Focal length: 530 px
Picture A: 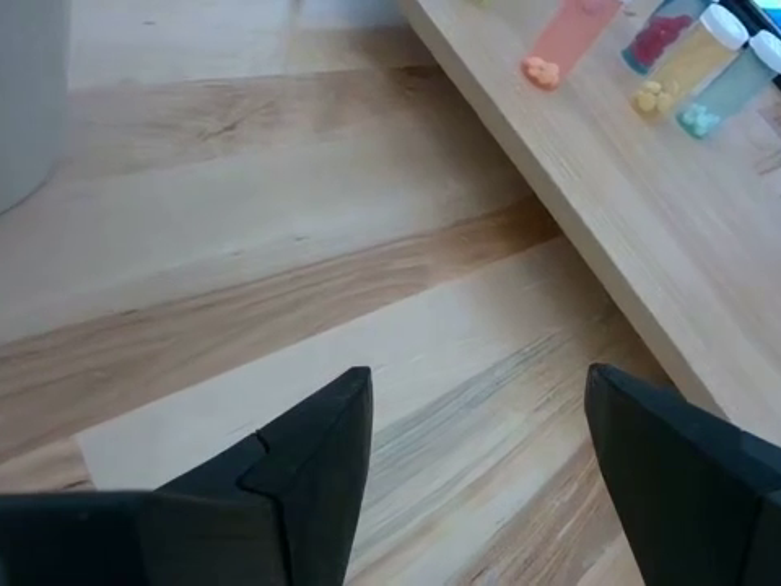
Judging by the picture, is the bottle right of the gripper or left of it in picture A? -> Right
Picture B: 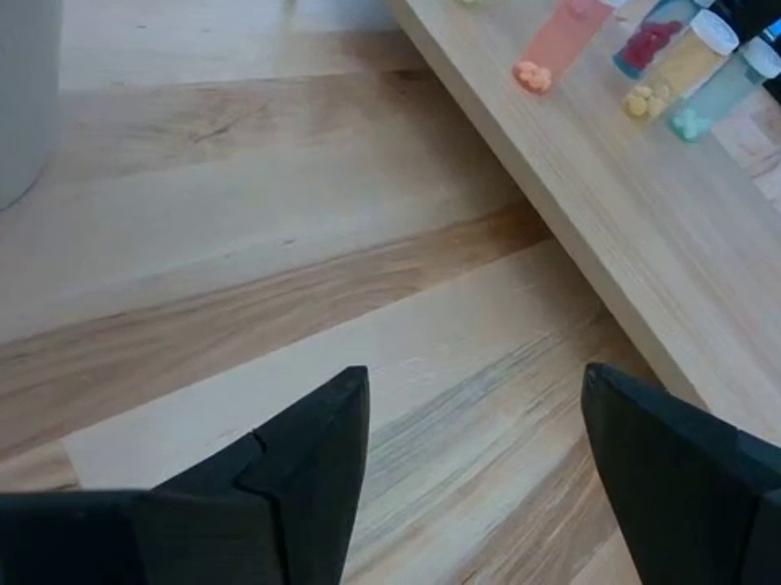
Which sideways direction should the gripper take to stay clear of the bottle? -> Left
